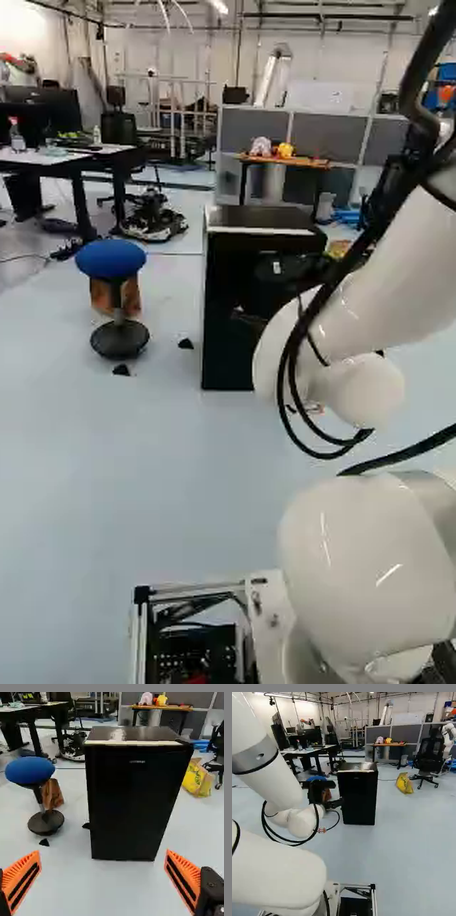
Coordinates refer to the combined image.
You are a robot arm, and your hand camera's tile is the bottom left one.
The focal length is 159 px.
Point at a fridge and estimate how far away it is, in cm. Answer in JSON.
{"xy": [134, 801], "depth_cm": 80.4}
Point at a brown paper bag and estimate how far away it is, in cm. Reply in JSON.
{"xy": [52, 794], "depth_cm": 151.2}
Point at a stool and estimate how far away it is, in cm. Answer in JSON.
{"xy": [30, 771], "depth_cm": 97.5}
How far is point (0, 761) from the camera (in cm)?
264.6
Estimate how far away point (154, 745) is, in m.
0.64
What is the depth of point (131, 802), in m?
0.81
